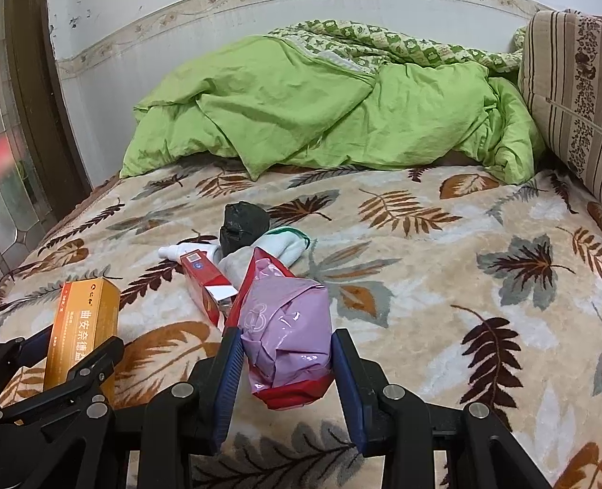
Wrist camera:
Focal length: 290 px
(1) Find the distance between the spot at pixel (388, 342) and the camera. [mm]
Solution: 234mm
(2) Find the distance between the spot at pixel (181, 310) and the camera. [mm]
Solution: 290mm
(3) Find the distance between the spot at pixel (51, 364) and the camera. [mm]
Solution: 133mm
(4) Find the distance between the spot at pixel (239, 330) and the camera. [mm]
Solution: 115mm
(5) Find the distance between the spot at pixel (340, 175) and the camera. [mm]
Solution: 559mm
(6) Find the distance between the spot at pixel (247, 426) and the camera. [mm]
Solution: 177mm
